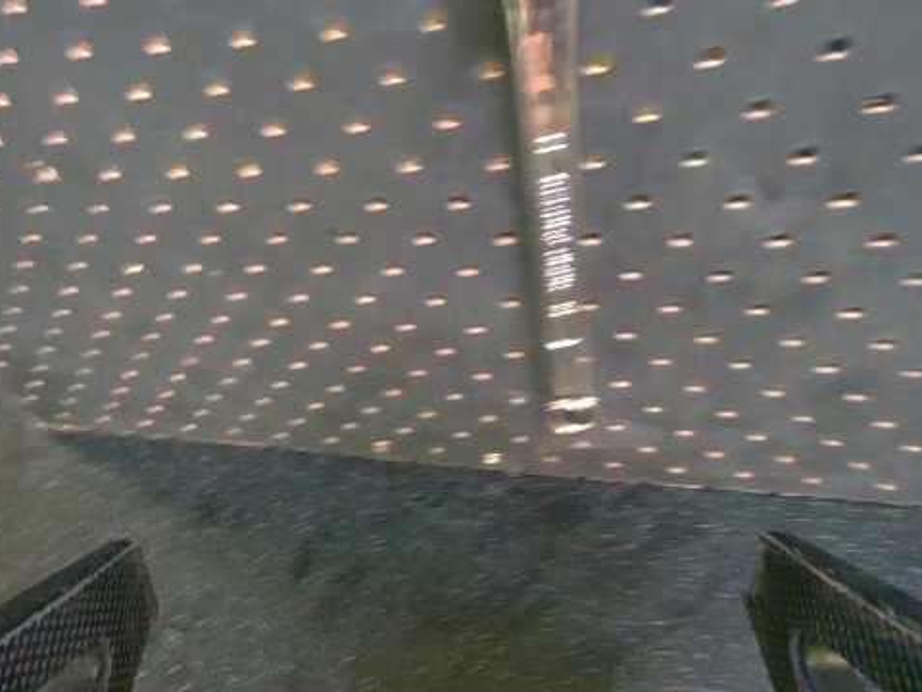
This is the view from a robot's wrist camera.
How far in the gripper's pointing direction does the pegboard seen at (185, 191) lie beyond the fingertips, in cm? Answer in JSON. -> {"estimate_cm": 13.2}
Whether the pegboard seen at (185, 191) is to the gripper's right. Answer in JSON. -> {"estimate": false}
